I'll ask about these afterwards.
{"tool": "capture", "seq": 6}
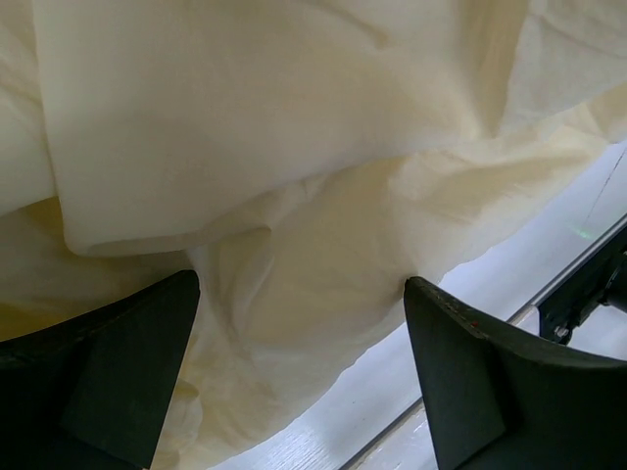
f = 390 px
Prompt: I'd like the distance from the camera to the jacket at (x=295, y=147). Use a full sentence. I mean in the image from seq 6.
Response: The jacket at (x=295, y=147) lies at roughly 12.0 cm from the camera.

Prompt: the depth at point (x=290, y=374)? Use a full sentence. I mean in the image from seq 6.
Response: The range from the camera to point (x=290, y=374) is 16.4 cm.

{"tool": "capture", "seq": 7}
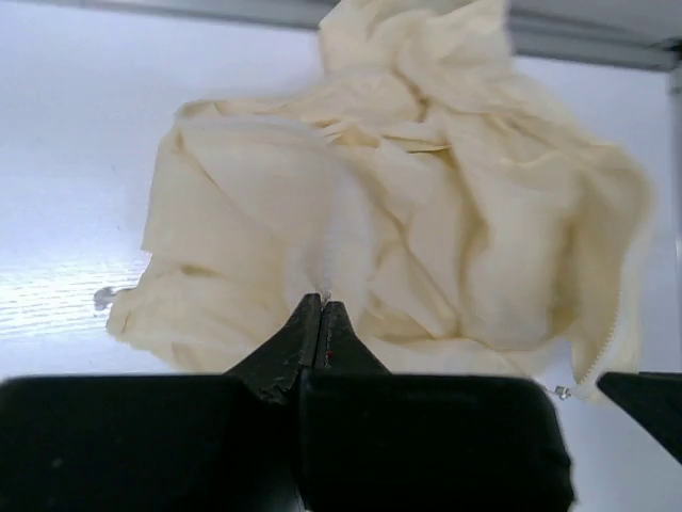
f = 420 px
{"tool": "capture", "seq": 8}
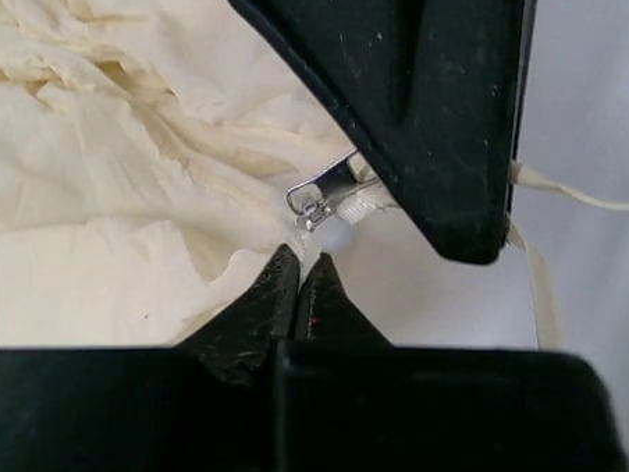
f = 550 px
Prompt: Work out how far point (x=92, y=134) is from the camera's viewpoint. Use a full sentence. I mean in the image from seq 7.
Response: The distance between the lens and point (x=92, y=134) is 31.8 cm.

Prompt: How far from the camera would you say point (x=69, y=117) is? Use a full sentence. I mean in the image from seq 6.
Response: Point (x=69, y=117) is at a depth of 8.8 cm.

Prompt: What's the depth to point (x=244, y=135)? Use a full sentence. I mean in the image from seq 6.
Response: The estimated depth of point (x=244, y=135) from the camera is 11.0 cm.

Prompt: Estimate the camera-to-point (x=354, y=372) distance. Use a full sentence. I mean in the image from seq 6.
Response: The distance between the lens and point (x=354, y=372) is 23.5 cm.

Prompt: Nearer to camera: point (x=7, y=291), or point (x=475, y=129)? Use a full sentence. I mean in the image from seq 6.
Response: The nearer to the camera, of point (x=7, y=291) and point (x=475, y=129), is point (x=7, y=291).

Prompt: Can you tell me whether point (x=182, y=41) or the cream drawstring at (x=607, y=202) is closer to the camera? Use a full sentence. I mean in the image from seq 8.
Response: Between point (x=182, y=41) and the cream drawstring at (x=607, y=202), the one closer to the camera is the cream drawstring at (x=607, y=202).

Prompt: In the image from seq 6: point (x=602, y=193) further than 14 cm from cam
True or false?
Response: true

